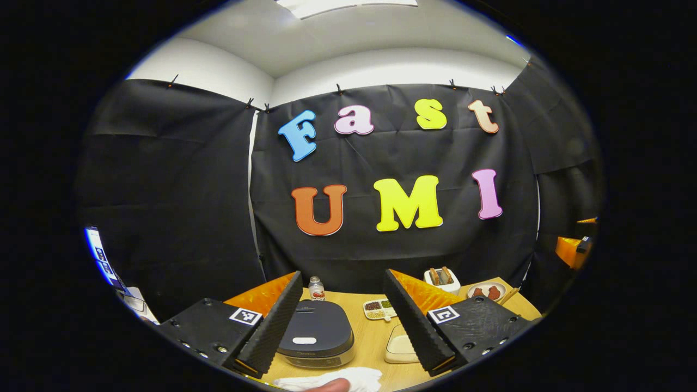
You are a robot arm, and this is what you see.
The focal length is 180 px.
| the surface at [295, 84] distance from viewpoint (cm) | 141.2 |
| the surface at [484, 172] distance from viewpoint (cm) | 68.5 |
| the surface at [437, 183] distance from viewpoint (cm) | 76.5 |
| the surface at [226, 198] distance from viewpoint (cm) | 82.7 |
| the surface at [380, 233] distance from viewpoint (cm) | 80.9 |
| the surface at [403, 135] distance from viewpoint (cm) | 84.8 |
